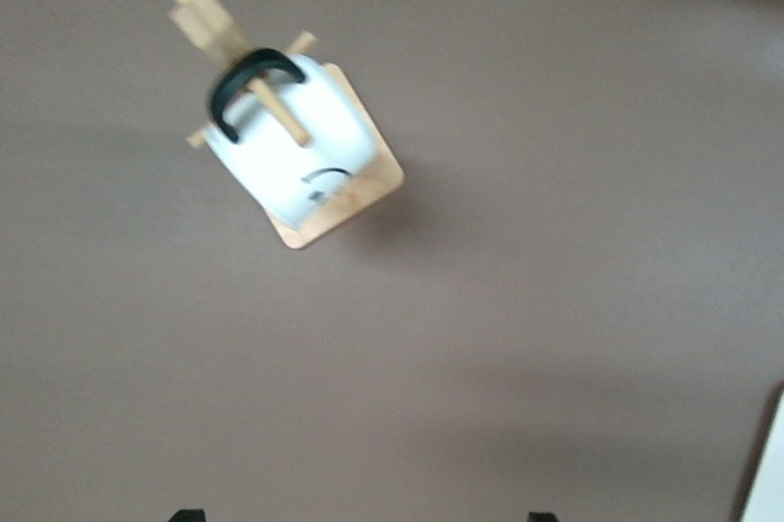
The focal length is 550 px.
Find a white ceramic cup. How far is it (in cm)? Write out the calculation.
Position in the image: (292, 178)
Endpoints: (236, 176), (336, 86)
Size in the image = √((336 − 236)² + (176 − 86)²) = 135 px
True size ≈ 8.8 cm
Depth = focal length × true size / size in the image = 550 × 8.8 / 135 = 35.9 cm
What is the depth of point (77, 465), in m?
0.68
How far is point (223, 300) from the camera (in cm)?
65.9
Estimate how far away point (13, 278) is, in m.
0.67
